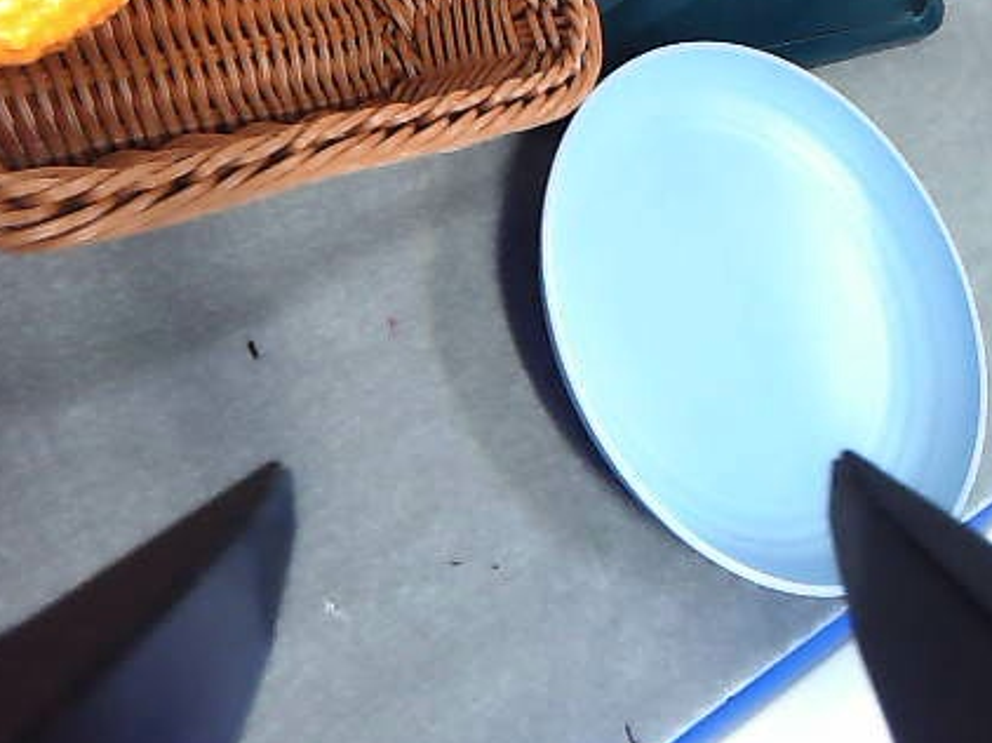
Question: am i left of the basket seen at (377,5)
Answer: No.

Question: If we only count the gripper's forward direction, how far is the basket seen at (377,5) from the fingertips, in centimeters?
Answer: 24.8

